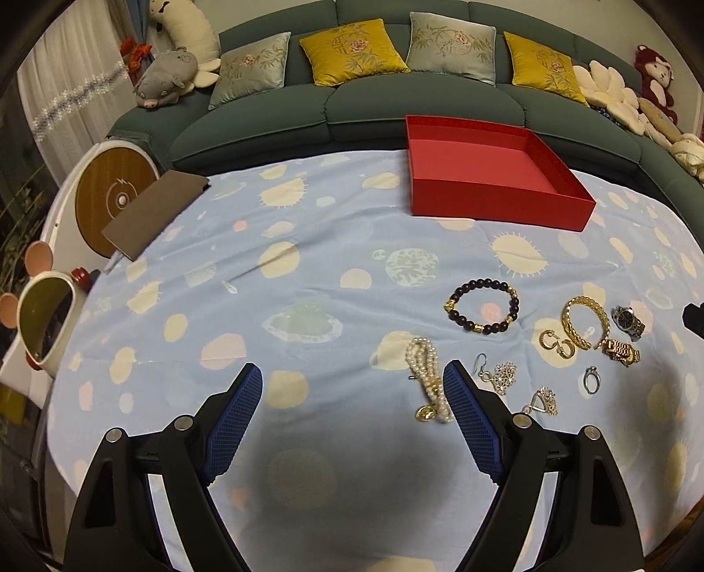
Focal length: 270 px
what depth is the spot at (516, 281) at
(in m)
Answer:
Its depth is about 0.229 meters.
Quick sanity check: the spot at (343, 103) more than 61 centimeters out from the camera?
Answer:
Yes
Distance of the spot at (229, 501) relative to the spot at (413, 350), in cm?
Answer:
About 18.8 centimeters.
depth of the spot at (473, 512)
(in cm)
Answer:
12.7 centimeters, roughly.
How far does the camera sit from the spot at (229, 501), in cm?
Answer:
That's 14.4 centimeters.
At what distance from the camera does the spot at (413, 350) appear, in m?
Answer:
Depth: 0.206 meters.
